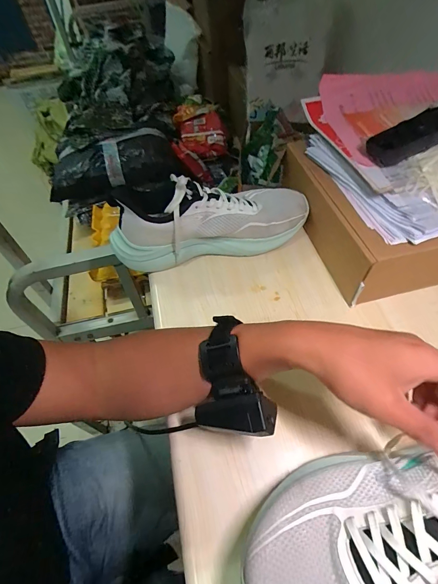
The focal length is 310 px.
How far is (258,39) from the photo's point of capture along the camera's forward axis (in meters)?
0.724

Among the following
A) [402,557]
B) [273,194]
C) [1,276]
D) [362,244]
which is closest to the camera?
[402,557]

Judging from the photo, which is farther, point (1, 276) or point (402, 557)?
point (1, 276)

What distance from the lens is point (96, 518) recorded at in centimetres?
44.5

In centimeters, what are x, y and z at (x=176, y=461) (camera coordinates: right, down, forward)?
(-4.1, 16.6, 30.1)

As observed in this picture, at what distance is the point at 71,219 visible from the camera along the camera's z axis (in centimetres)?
98.1

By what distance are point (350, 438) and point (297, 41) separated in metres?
0.898

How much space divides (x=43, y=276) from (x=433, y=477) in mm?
630

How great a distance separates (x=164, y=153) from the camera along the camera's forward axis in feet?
3.228

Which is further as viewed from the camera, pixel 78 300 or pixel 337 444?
pixel 78 300

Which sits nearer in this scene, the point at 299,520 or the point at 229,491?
the point at 299,520

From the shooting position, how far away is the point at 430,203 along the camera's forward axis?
13.52 inches

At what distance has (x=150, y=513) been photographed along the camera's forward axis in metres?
0.471

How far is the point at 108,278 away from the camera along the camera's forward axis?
77.3 cm

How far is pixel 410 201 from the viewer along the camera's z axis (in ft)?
1.147

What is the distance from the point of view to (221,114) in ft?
3.526

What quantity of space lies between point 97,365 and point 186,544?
0.176m

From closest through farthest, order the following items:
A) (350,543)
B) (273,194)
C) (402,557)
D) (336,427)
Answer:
(402,557) < (350,543) < (336,427) < (273,194)

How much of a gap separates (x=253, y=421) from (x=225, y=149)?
0.982 meters

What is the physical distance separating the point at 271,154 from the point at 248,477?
62.5 cm

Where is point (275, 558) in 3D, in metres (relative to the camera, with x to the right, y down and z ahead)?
(0.039, 0.186, 0.213)

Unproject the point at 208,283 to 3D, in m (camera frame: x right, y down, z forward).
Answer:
(-0.015, -0.011, 0.431)

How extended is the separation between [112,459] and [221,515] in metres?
0.284
